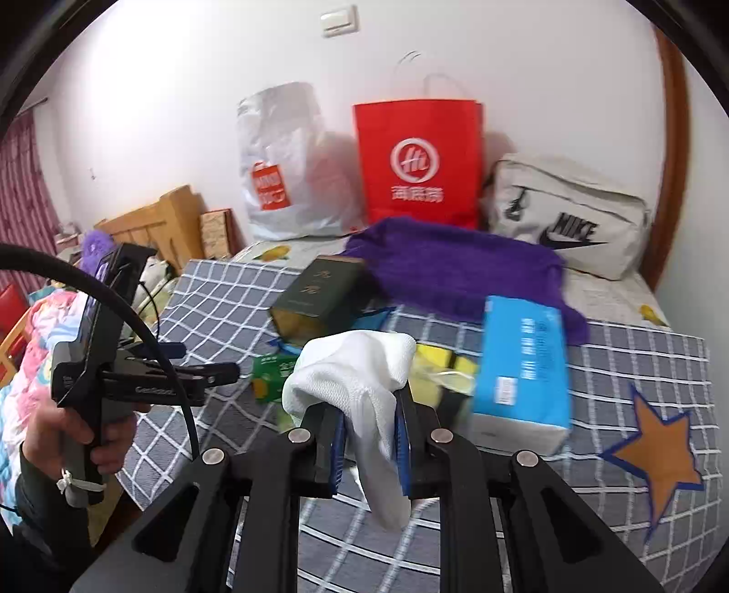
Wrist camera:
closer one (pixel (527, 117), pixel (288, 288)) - Pixel (288, 288)
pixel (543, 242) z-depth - 42.1 centimeters
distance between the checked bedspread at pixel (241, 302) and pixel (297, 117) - 34.5 centimeters
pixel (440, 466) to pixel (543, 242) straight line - 48.4 centimeters
